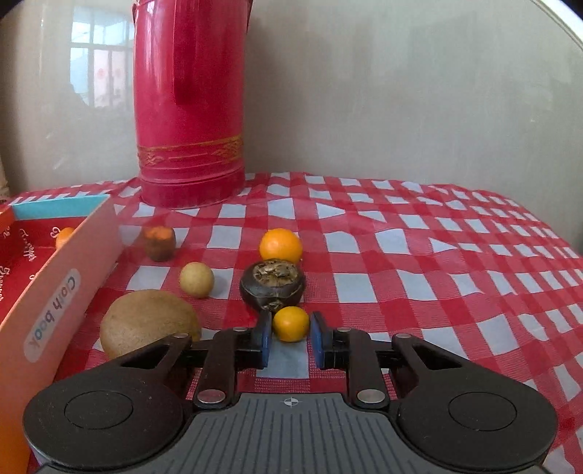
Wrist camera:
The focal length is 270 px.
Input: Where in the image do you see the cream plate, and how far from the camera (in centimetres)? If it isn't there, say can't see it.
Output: can't see it
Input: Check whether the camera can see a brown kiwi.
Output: yes
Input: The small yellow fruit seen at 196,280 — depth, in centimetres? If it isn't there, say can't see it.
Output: 17.9 cm
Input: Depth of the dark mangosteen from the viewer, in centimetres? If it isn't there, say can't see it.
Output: 17.3 cm
